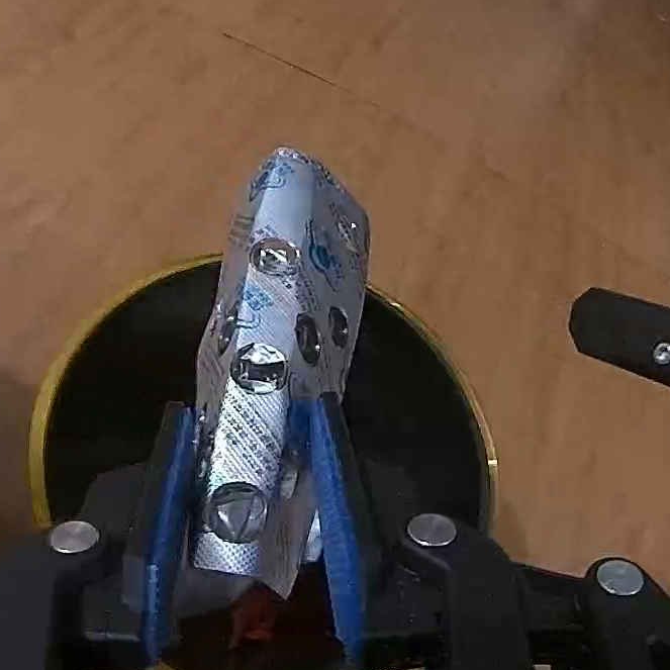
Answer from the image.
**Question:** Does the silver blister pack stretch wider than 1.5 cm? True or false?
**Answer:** true

